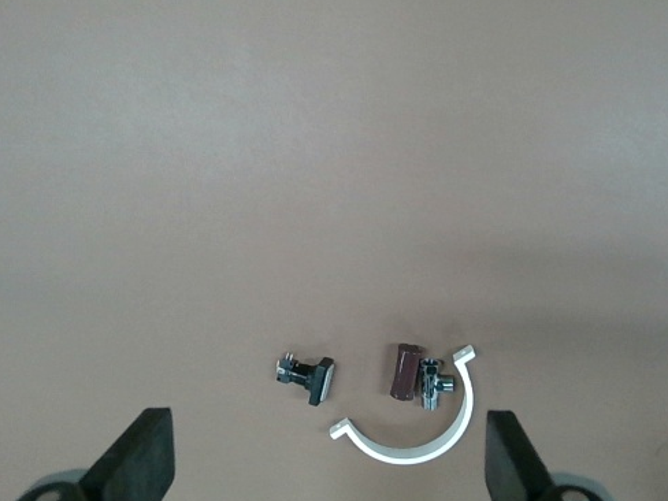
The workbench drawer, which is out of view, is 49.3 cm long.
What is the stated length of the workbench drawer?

49.3 cm

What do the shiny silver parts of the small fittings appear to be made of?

The shiny silver parts appear to be made of metal.

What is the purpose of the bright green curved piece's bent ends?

The curved piece is white, not green.

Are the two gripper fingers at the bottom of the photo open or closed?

The gripper fingers are open, with a wide gap between them.

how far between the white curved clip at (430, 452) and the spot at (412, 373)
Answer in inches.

4.1 inches

